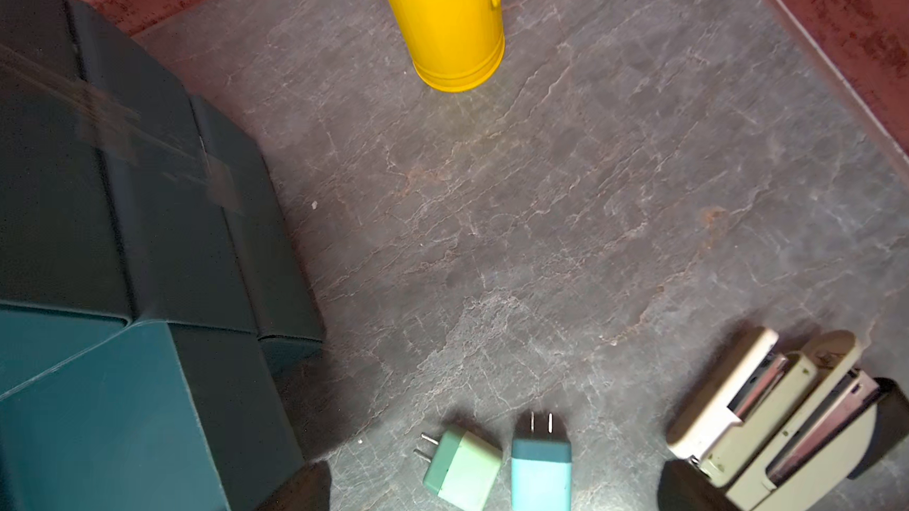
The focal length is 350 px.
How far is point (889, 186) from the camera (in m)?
0.277
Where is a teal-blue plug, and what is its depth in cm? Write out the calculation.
Location: (542, 453)
Edge pixels: (511, 464), (571, 465)
Size in pixels = √((571 − 511)² + (465 − 464)²) = 60 px
True size ≈ 4.1 cm
Depth = focal length × true size ÷ size in pixels = 350 × 4.1 ÷ 60 = 23.9 cm
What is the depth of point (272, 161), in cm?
34.8
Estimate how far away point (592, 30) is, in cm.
33.5
